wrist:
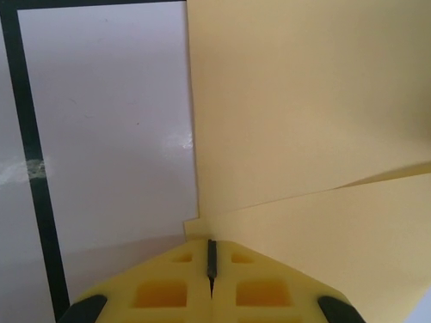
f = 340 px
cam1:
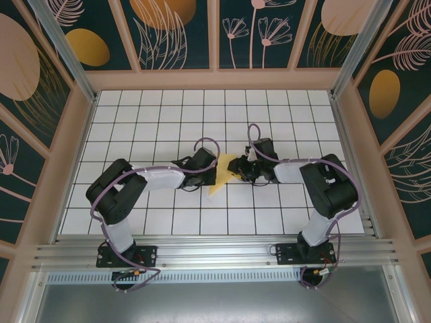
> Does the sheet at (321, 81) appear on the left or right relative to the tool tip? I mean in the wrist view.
right
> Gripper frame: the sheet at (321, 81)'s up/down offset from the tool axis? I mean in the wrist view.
41 mm up
